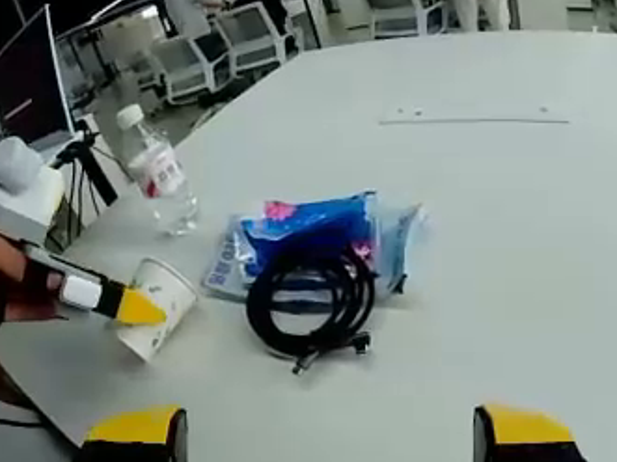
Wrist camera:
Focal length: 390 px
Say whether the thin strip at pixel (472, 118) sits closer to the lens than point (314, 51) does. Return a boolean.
true

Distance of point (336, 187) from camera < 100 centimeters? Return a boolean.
true

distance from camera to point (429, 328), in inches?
about 11.0 inches

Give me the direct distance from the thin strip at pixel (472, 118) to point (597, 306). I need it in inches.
about 14.2 inches

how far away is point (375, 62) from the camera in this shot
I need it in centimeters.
about 88.5 centimeters

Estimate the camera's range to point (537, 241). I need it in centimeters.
about 30.9 centimeters

